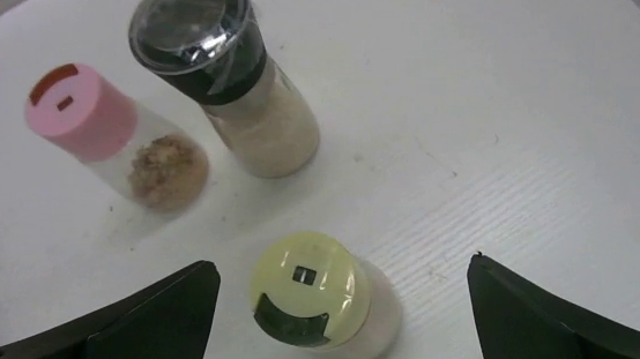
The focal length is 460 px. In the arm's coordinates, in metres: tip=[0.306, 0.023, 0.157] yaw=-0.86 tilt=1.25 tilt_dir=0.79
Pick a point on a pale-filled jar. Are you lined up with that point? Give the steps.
Pale-filled jar: pixel (329, 306)
Spot straight below the gripper: (368, 294)
Error right in the image ≈ -0.014 m
Error up in the image ≈ -0.006 m
Image right, in the arm's axes = (cos(yaw), sin(yaw)) = (cos(-0.86), sin(-0.86)) = (0.652, -0.758)
Image up, in the arm's axes = (-sin(yaw), cos(yaw)) = (0.758, 0.652)
Move = error right × image right + error up × image up = -0.014 × (0.652, -0.758) + (-0.006) × (0.758, 0.652) = (-0.014, 0.007) m
New position = tip + move = (0.306, 0.023) + (-0.014, 0.007) = (0.292, 0.030) m
Length of the move = √((-0.014)² + 0.007²) = 0.016 m
Lined up (within 0.02 m)? 0.016 < 0.02, so yes
